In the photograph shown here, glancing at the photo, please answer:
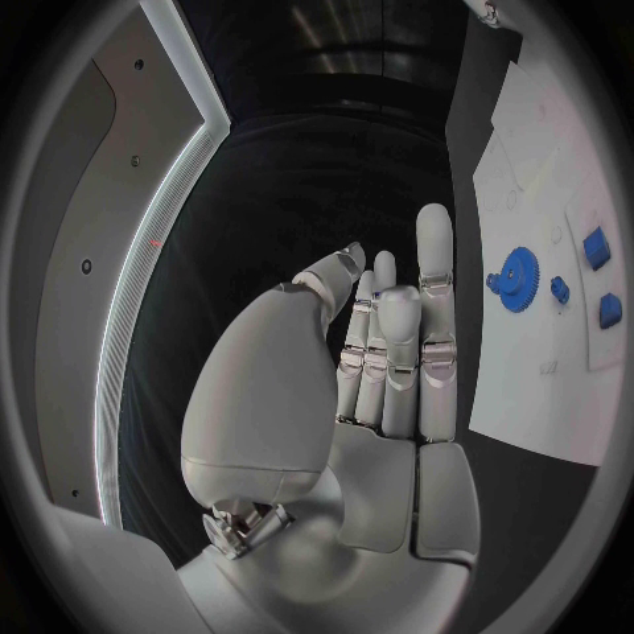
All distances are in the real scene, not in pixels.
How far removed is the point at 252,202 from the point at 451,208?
921mm

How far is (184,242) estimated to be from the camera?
92.6cm

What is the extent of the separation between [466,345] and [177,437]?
3.480ft

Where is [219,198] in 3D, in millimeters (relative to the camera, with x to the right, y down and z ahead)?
(-637, -604, 936)

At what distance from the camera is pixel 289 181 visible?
79.5 centimetres

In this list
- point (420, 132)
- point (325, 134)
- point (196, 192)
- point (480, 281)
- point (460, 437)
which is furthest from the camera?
point (196, 192)

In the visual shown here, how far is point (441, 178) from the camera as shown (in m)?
0.559

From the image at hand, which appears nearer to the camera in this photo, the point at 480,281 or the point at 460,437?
the point at 460,437

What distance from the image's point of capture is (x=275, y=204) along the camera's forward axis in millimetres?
775

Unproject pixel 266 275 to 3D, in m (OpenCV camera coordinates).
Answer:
(-0.213, -0.134, 0.679)

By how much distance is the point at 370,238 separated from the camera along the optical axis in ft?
1.984

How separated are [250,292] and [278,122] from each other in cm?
121.4

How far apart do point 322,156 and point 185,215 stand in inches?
41.14

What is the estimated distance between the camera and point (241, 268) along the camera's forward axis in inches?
28.44

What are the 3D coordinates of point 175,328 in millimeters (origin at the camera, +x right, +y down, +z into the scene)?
(-758, 44, 751)

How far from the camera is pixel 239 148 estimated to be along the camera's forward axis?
3.586 feet

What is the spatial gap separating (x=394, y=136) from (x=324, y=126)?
0.451 meters

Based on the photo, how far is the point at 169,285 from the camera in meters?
0.855

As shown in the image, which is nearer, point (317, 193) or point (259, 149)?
point (317, 193)

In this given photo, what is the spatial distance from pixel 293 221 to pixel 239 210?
1.197 feet

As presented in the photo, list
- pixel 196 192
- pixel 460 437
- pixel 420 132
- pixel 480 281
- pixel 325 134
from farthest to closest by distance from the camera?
pixel 196 192
pixel 325 134
pixel 420 132
pixel 480 281
pixel 460 437

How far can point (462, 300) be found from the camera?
1.028 ft
